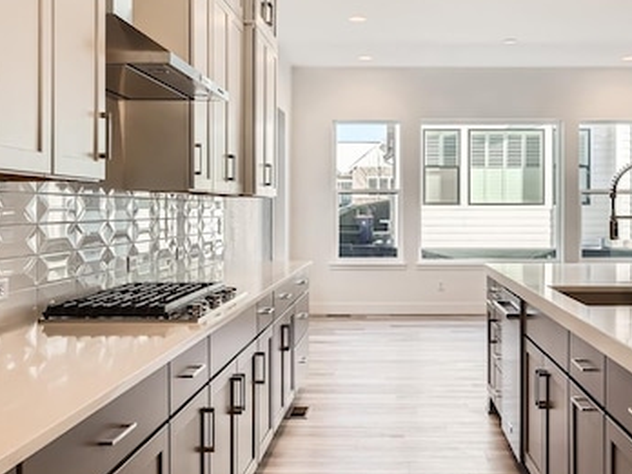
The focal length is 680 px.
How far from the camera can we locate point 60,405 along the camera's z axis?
134 cm

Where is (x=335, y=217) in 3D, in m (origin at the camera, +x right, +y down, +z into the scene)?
(0.24, -0.24, 8.06)

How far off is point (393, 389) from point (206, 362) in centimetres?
277

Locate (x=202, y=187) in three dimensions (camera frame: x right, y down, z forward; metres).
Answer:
(-0.52, -0.23, 3.23)

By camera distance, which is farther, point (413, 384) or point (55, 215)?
point (413, 384)

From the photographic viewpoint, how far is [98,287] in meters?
2.89

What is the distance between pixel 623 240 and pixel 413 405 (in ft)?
15.8

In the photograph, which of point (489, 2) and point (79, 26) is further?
point (489, 2)

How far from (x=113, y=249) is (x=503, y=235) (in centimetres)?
588

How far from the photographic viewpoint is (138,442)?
168 centimetres

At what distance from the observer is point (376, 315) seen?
801cm

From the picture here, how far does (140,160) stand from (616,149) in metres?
6.46

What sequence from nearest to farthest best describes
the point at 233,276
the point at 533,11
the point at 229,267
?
the point at 233,276
the point at 229,267
the point at 533,11

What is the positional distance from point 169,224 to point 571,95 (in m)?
5.67

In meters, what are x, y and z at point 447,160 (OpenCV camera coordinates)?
(1.59, -0.92, 8.02)

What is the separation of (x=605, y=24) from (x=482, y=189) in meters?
2.71

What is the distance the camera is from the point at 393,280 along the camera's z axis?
800 cm

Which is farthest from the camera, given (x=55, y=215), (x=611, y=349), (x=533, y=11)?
(x=533, y=11)

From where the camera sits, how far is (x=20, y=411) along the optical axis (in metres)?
1.31

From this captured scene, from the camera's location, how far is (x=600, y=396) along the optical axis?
1796 mm

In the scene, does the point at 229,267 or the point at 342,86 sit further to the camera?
the point at 342,86

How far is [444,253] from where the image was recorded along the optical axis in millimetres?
8085

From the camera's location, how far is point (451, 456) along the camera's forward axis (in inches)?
135
